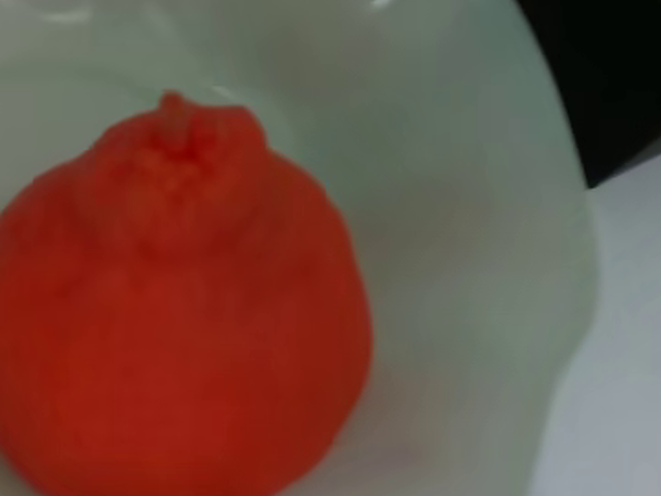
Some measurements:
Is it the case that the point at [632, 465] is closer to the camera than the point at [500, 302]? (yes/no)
No
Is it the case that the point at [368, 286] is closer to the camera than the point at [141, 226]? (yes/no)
No
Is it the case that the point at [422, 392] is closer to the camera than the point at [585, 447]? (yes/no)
Yes
